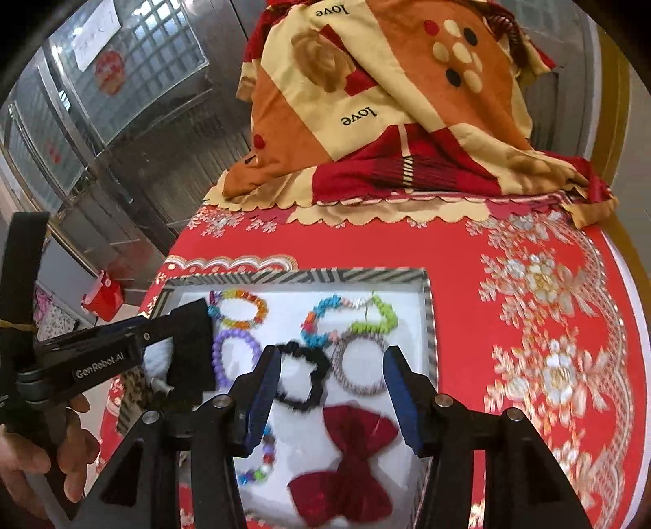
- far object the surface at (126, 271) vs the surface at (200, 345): the surface at (126, 271)
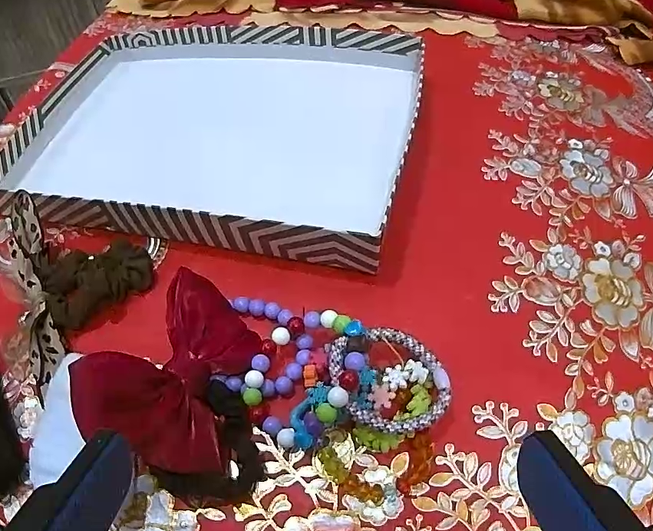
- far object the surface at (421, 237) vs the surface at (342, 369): the surface at (421, 237)
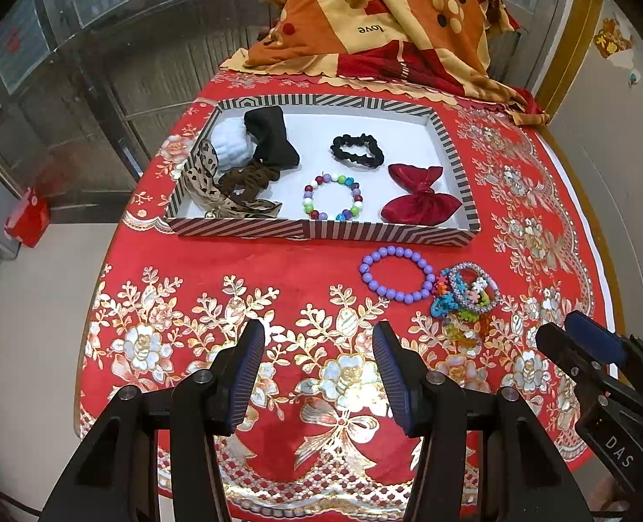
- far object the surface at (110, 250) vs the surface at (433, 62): the surface at (433, 62)
